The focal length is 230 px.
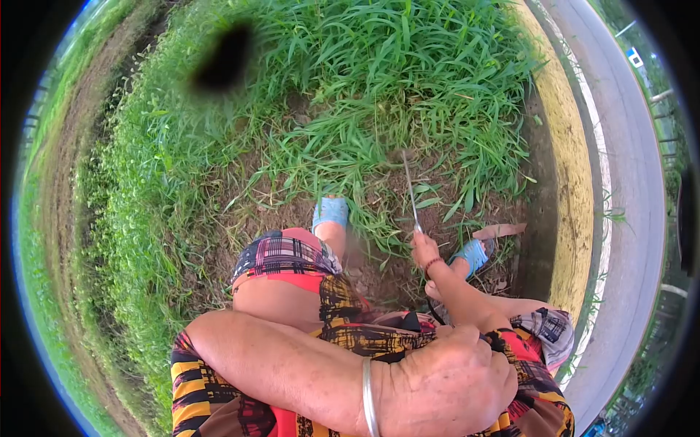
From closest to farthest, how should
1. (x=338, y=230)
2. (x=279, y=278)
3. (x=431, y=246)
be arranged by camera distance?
(x=279, y=278) → (x=431, y=246) → (x=338, y=230)

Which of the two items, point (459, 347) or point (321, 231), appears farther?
point (321, 231)

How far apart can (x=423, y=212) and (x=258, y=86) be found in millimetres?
615

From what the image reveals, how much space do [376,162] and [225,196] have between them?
528mm

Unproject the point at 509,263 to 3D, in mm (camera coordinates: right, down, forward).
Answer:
(492, 138, 580)

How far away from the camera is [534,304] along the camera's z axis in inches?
12.54

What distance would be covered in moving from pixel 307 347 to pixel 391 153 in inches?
22.42

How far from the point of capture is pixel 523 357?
0.174 metres

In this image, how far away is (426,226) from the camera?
63.2cm

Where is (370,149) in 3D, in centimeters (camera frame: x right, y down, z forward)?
(4.1, -18.9, 57.7)

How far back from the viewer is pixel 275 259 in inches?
8.44

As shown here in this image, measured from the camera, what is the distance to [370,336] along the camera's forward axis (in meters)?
0.216

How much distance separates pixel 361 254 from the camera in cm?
63.8

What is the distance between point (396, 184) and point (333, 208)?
19.0 centimetres

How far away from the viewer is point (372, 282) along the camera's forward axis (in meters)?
0.622

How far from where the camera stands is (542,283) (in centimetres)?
48.0

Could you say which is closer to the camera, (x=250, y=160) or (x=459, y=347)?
(x=459, y=347)

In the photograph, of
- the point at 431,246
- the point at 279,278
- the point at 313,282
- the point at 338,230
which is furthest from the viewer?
the point at 338,230

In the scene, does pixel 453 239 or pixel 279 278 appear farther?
pixel 453 239

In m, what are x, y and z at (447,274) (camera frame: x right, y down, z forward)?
(0.190, 0.112, 0.428)

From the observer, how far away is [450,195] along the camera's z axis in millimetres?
625

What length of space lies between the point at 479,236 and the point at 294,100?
72.9cm

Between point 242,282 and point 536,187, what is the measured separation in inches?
30.51
